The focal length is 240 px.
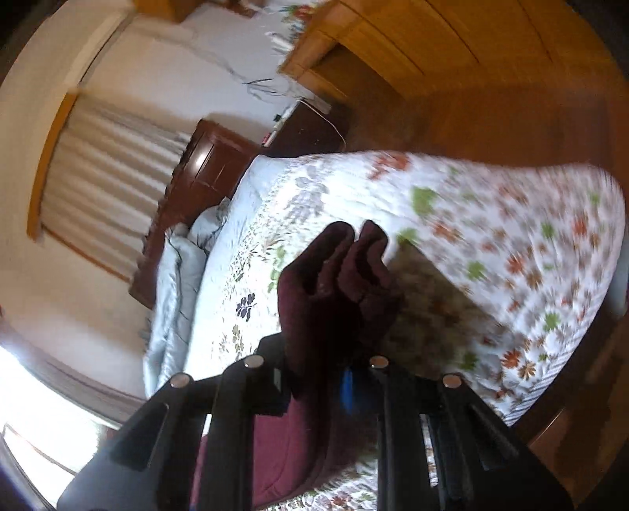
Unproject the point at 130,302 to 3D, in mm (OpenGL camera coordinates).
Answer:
(-1915, -452, -1894)

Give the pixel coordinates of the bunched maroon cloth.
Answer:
(334,283)

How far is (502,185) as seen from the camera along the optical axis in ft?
0.437

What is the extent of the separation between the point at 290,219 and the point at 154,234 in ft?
6.301

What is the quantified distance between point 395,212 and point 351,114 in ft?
6.538

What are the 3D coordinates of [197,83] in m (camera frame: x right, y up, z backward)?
(-1.025, 1.493, -1.472)

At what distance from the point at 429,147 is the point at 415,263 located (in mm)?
983

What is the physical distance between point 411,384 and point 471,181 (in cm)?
16.8

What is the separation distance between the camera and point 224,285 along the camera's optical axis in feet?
2.472

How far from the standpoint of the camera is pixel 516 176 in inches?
5.04

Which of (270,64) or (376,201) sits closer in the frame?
(376,201)

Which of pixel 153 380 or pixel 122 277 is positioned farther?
pixel 122 277

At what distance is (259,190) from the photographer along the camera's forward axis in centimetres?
102.7

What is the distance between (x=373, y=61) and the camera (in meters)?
1.058

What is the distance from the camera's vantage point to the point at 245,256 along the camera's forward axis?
0.633 metres

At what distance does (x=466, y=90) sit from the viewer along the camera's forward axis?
2.675ft

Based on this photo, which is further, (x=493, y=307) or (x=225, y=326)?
(x=225, y=326)

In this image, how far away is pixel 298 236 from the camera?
39.7 cm
